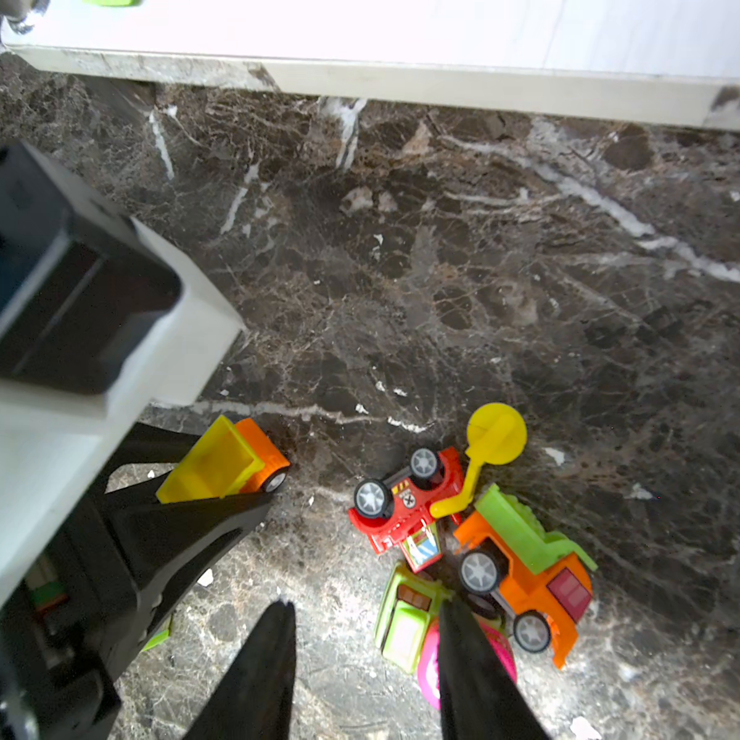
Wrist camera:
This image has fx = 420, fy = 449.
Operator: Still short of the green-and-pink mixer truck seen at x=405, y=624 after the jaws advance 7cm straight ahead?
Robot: no
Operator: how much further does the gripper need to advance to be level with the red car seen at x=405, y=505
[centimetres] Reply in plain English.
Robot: 5.1cm along the approach axis.
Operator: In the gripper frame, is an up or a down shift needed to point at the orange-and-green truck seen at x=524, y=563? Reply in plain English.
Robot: You'd move down.
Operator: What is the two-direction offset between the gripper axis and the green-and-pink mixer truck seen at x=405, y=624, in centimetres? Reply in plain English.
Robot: Shift it 1.5cm to the right and 4.5cm down.
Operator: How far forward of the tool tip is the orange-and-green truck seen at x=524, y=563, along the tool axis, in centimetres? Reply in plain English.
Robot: It's 3.4cm.
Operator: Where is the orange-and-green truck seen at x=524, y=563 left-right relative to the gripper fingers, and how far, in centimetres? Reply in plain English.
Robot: Best guess: 5.3cm to the right.
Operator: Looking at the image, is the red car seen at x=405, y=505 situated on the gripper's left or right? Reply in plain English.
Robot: Confirmed: right.
